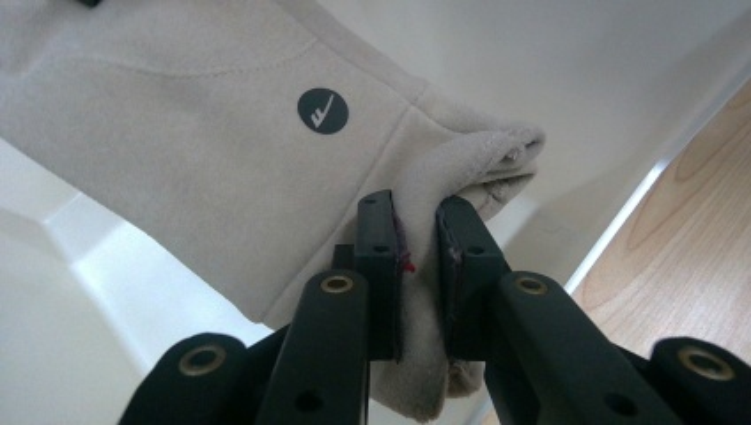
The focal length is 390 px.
<question>The round dark logo at (321, 105) — depth? Reply in plain English.</question>
<answer>13.9 cm.</answer>
<question>Hey, how wide's the round dark logo at (321, 105)? Reply in plain English.</question>
<answer>roughly 1.8 cm</answer>
